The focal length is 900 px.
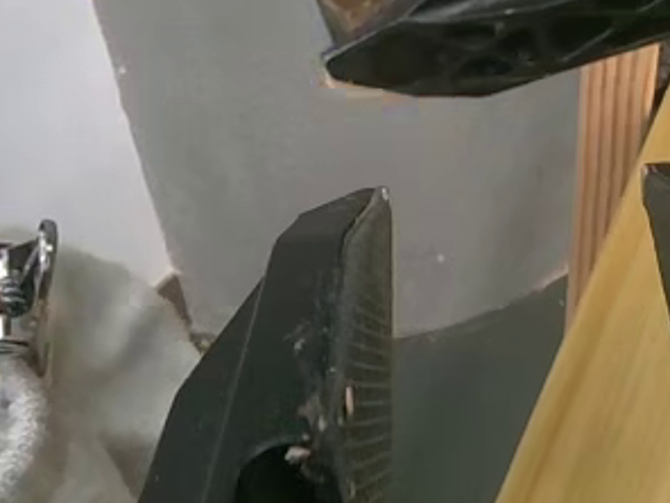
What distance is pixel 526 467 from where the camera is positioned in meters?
0.334

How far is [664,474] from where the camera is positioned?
0.325 meters

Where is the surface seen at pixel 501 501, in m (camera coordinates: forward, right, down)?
(0.328, 0.061, 0.090)

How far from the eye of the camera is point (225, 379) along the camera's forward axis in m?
0.074

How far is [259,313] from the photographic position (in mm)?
79

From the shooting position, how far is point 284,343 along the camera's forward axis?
0.247 feet

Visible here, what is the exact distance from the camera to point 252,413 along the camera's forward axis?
70mm

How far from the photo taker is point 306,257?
85 mm

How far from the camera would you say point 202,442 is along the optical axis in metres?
0.069

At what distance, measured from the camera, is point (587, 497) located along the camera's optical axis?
12.68 inches
